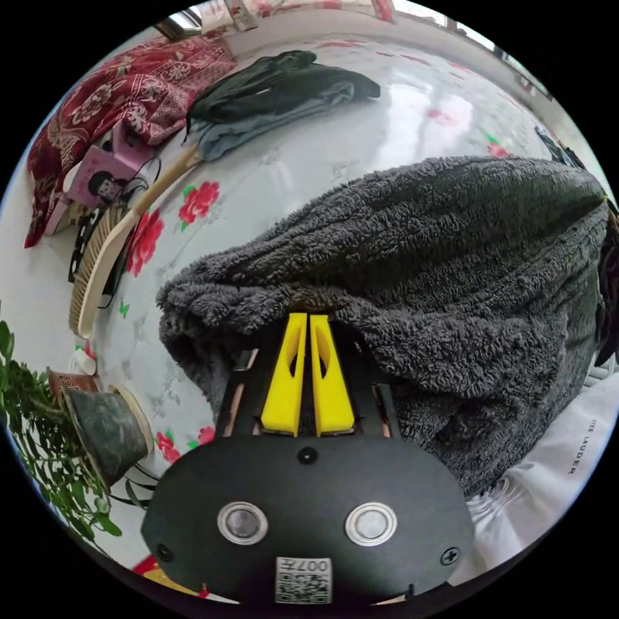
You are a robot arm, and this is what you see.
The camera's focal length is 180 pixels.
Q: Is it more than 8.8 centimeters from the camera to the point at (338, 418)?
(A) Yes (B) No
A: B
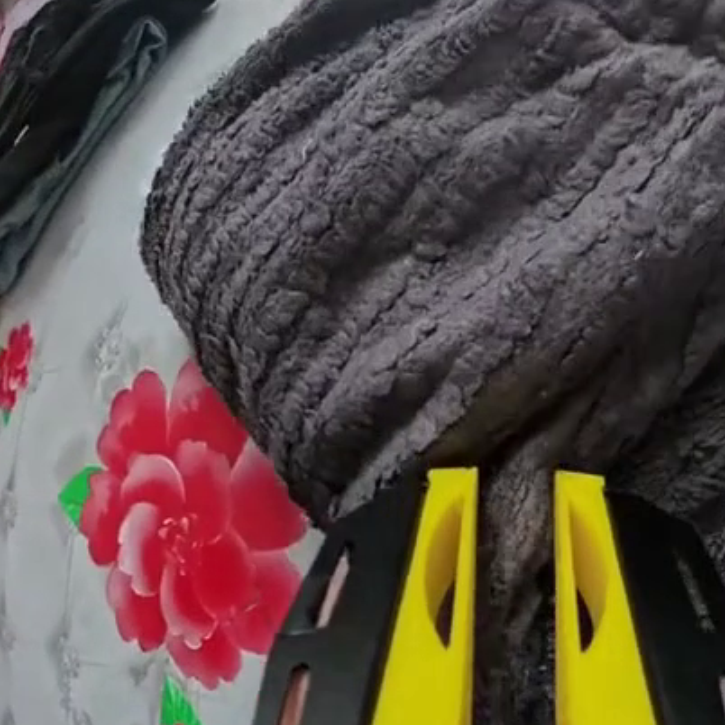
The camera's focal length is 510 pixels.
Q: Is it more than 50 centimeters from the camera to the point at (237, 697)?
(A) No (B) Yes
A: A
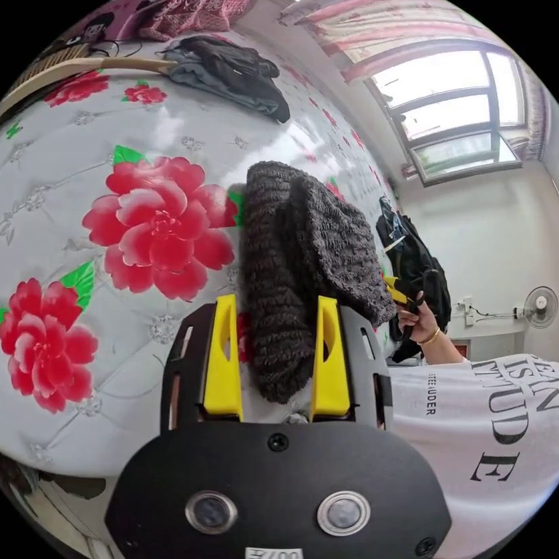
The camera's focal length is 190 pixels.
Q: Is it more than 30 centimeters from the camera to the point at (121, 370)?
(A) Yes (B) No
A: B
